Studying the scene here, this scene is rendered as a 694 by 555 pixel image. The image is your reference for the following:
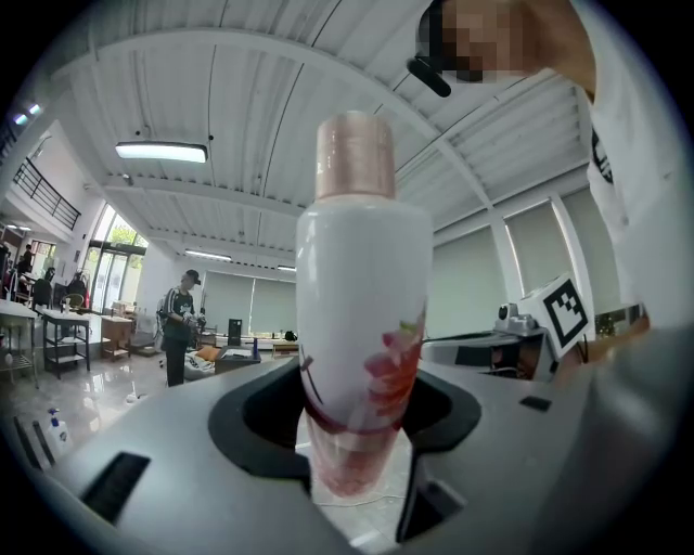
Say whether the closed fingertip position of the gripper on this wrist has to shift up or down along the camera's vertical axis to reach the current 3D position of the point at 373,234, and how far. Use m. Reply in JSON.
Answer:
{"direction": "up", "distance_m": 0.067}

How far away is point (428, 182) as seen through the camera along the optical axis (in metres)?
1.946

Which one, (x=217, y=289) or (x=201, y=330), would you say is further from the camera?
(x=217, y=289)

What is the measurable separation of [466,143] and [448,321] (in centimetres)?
304.1

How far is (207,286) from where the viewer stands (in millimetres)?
4658

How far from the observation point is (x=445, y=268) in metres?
3.100

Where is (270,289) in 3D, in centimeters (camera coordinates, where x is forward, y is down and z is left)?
(578.0, 46.5, 281.3)

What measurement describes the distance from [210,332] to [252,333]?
142.1 cm

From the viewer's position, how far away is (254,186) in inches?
78.93

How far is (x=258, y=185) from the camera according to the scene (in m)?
1.994

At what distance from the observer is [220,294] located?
485.1 centimetres

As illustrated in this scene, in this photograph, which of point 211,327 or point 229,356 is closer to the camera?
point 229,356

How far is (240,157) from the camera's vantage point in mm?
1500

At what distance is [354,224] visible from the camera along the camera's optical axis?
0.170 feet

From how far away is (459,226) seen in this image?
2.597 m

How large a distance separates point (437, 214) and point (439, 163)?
116.5 centimetres

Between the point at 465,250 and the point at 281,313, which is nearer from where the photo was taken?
the point at 465,250

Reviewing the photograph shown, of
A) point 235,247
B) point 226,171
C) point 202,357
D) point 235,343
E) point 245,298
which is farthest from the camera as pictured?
point 245,298

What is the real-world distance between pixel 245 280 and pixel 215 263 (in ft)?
4.041

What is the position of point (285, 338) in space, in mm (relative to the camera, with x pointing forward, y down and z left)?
(5616, 2251, 2216)

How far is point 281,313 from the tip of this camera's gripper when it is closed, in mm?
6392

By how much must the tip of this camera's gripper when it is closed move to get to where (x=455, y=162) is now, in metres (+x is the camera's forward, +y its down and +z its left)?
(1.264, -1.316, -1.188)

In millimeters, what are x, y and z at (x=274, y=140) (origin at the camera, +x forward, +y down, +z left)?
(1364, -1463, 758)

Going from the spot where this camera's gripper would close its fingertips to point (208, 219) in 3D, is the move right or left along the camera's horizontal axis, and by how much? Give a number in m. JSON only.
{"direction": "left", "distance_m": 2.744}

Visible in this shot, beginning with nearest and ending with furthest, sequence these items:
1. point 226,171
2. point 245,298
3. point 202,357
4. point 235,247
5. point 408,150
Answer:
point 408,150
point 226,171
point 202,357
point 235,247
point 245,298

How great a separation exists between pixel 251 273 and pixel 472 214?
6.489 metres

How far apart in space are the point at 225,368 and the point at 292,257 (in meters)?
3.359
